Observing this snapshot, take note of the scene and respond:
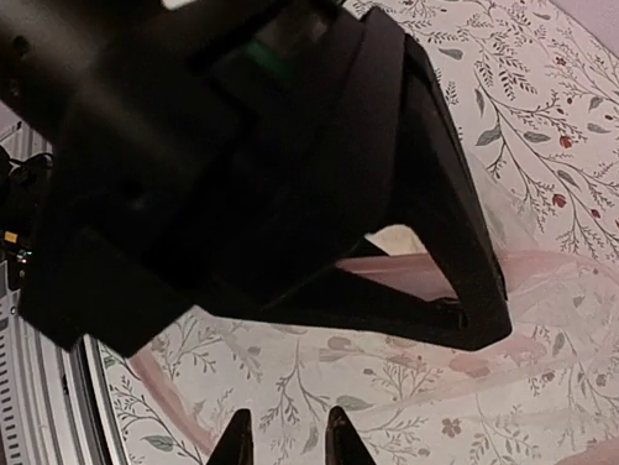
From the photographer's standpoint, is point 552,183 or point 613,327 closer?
point 613,327

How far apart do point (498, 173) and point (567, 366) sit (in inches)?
7.64

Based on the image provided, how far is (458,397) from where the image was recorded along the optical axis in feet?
1.03

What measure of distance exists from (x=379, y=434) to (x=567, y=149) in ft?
1.10

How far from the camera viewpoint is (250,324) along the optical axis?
0.37 metres

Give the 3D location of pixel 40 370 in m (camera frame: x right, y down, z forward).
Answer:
(-0.292, 0.157, 0.381)

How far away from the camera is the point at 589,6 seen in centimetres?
41.6

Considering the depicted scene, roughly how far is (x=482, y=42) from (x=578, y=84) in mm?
131

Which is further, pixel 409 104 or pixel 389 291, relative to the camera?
pixel 389 291

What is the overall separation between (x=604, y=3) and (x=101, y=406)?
73.9cm

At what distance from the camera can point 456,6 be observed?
1.621ft

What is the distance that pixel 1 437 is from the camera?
35.1cm

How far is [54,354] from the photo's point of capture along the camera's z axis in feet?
1.27

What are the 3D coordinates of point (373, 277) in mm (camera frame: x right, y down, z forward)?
(17, 12, 108)

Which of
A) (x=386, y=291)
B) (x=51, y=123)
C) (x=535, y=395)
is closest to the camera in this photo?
(x=51, y=123)

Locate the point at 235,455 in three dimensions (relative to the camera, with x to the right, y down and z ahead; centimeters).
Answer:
(-1.4, 4.4, 7.4)

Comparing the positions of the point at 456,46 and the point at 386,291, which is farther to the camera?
the point at 456,46

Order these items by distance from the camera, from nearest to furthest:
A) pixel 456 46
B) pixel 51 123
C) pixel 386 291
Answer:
pixel 51 123 < pixel 386 291 < pixel 456 46

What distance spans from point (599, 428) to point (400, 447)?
6.88 inches

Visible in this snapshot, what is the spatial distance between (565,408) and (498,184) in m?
0.22

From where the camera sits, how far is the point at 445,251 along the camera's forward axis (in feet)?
0.26

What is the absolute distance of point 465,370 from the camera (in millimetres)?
321

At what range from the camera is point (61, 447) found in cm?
34.1
